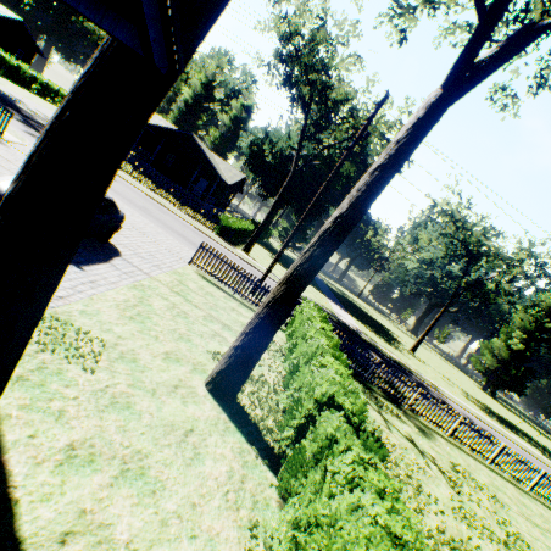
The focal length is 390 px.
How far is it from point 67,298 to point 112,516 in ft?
17.6

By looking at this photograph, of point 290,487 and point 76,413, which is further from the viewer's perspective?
point 290,487

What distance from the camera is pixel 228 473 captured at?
21.2 feet

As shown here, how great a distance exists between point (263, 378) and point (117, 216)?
7.30m

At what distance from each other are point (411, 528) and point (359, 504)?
0.68 m

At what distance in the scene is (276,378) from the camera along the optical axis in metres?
11.8

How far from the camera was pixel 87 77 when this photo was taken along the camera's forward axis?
3.89 metres

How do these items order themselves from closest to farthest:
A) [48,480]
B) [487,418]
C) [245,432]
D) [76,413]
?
[48,480] < [76,413] < [245,432] < [487,418]

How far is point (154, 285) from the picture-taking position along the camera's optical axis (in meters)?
12.7

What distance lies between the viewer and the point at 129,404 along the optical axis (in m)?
6.57

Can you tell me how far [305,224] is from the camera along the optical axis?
69.7 m

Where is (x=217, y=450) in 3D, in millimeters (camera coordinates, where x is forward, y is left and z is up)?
(6855, 1029, -3127)

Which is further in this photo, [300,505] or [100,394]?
[100,394]

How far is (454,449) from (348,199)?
583 inches

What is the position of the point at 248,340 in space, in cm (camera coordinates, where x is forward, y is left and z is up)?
(842, 59, -142)

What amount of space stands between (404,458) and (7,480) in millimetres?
11335

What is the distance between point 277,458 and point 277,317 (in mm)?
2854

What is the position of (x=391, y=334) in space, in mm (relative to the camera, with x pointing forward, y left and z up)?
(55835, -16851, -8603)

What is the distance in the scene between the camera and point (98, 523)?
433 cm

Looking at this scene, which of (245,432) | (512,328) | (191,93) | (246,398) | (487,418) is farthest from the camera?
(191,93)

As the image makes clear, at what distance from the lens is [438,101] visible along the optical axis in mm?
7839

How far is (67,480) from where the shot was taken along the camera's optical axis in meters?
4.59

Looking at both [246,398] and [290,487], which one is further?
[246,398]
